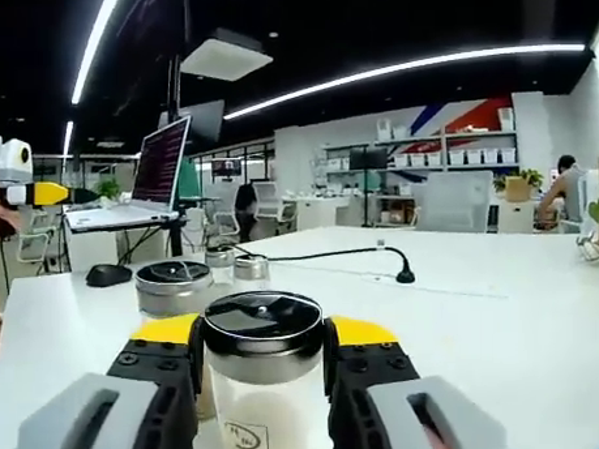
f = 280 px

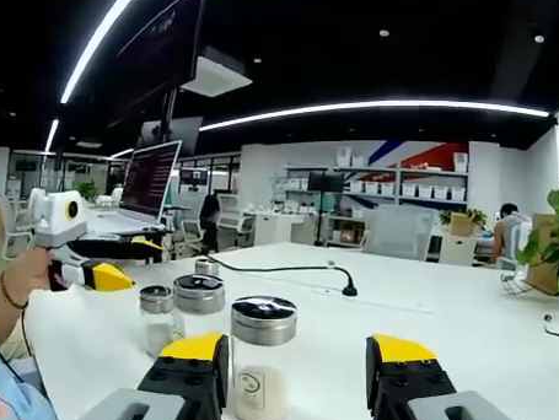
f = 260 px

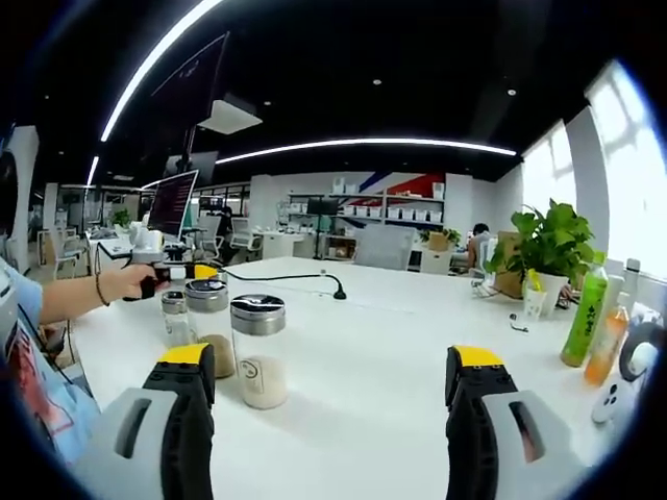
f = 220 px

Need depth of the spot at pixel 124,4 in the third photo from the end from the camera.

1.54m

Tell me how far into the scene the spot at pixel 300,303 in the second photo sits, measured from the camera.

0.51m

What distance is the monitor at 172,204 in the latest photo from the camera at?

0.62m

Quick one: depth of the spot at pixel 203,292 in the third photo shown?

0.20m

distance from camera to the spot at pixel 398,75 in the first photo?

3.95m

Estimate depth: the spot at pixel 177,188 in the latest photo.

0.62m

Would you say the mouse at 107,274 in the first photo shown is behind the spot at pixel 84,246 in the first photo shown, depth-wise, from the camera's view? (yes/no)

no

